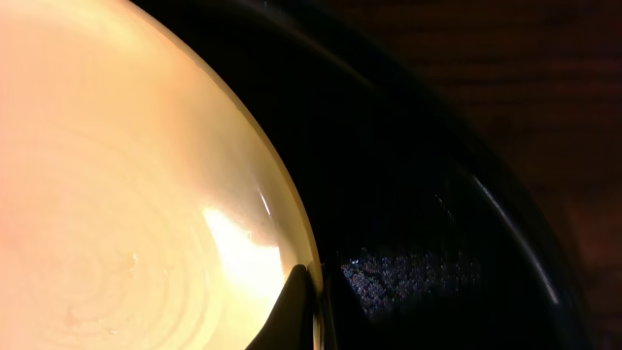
true distance the surface at (459, 55) to the tray located at (418, 175) - 4 cm
the tray located at (418, 175) z distance from camera - 10 cm
the surface at (208, 137) camera depth - 10 cm
the surface at (237, 170) depth - 10 cm
camera-nearest of the surface at (202, 326) and the surface at (459, 55) - the surface at (459, 55)
